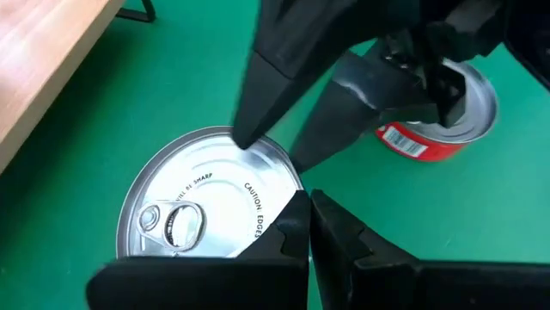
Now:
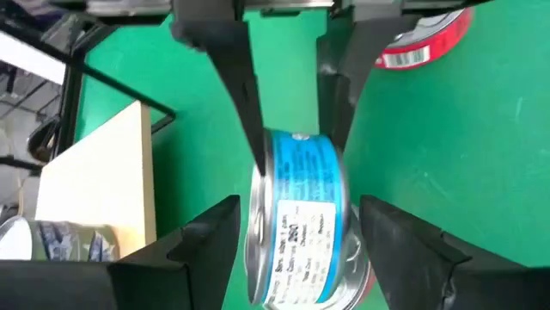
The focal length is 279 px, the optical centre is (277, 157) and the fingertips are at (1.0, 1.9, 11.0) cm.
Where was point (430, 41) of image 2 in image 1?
[429, 144]
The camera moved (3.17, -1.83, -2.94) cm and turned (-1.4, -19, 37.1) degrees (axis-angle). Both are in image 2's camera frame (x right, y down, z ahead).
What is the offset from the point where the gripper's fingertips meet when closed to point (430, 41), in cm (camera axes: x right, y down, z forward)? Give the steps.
Same point in image 1: (429, 144)
Lens distortion: small
Corrected for the turn = (429, 144) rotated by (1.4, 19, -37.1) degrees = (518, -15)
Parallax in x = 518 - 430 = 88 px
Pixels from centre = 518 - 277 = 241 px
Depth = (focal length * move right - pixels from centre * move ahead) / parallax = (279 * 3.17 - 241 * (-2.94)) / 88 = (884.43 - (-708.54)) / 88 = 1592.97 / 88 = 18.1 cm
Right of the camera = (x - centre x) * depth / focal length = (430 - 277) * 18.1 / 279 = 9.9 cm
Down from the camera = (y - centre y) * depth / focal length = (41 - 157) * 18.1 / 279 = -7.5 cm
Offset = (right, down, depth) - fingertips = (9.9, -7.5, 18.1) - (1.0, 1.9, 11.0) = (8.9, -9.4, 7.1) cm
Would the fingertips close on that exact spot? no
